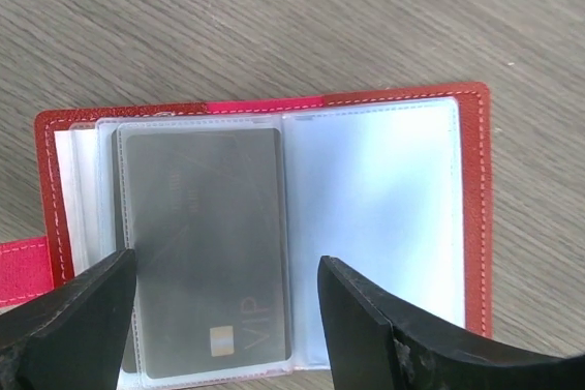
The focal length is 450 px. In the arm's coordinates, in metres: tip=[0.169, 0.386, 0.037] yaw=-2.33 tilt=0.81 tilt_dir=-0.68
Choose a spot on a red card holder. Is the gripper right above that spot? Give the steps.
Red card holder: at (18, 270)
Spot straight below the gripper: (225, 261)
Offset right in the image: about -0.074 m
Offset up in the image: about -0.004 m
Image right, in the arm's axes = (cos(yaw), sin(yaw)) = (cos(-2.33), sin(-2.33)) = (-0.688, -0.725)
Image up, in the arm's axes = (-sin(yaw), cos(yaw)) = (0.725, -0.688)
Move = offset right * image right + offset up * image up = -0.074 * (-0.688, -0.725) + (-0.004) * (0.725, -0.688) = (0.048, 0.056) m
Target = tip + move = (0.169, 0.386) + (0.048, 0.056) = (0.217, 0.442) m
Length of the move = sqrt(0.048^2 + 0.056^2) = 0.074 m
Lined up (within 0.02 m)? 0.074 >= 0.02, so no
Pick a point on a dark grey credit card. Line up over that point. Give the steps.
Dark grey credit card: at (201, 192)
Spot straight below the gripper: (225, 261)
Offset right in the image: about -0.009 m
Offset up in the image: about 0.024 m
Image right, in the arm's axes = (cos(yaw), sin(yaw)) = (cos(-2.33), sin(-2.33)) = (-0.688, -0.725)
Image up, in the arm's axes = (-sin(yaw), cos(yaw)) = (0.725, -0.688)
Move = offset right * image right + offset up * image up = -0.009 * (-0.688, -0.725) + 0.024 * (0.725, -0.688) = (0.024, -0.010) m
Target = tip + move = (0.169, 0.386) + (0.024, -0.010) = (0.193, 0.376) m
Length of the move = sqrt(0.024^2 + (-0.010)^2) = 0.026 m
Lined up already (within 0.02 m)? 0.026 >= 0.02, so no
